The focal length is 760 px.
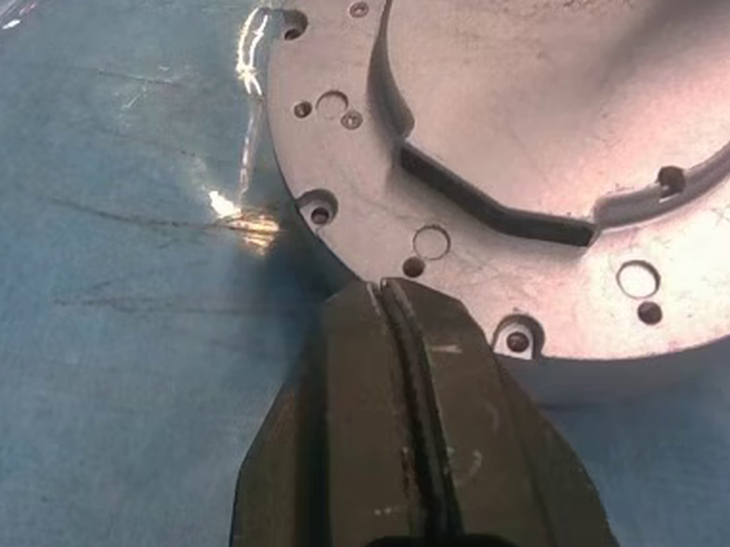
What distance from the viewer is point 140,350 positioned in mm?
126

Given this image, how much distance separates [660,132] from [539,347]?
0.115 feet

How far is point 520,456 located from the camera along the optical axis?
0.221ft

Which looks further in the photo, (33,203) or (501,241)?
(33,203)

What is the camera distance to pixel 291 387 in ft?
0.263

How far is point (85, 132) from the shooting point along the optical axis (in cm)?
15.8

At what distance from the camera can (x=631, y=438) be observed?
0.128m

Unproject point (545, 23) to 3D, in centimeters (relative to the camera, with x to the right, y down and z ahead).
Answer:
(2.8, -3.9, 11.7)

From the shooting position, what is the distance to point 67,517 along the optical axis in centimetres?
10.7

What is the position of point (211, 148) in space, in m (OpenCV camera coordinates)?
(-0.033, -0.027, 0.159)

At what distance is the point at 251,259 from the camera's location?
0.142 metres

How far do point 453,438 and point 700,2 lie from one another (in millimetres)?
86

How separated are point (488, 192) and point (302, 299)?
44 millimetres

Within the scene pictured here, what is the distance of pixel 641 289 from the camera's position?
4.20 inches

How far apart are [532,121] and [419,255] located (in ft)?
0.084

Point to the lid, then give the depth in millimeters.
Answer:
(583,96), 112 millimeters

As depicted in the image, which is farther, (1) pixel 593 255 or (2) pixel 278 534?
(1) pixel 593 255
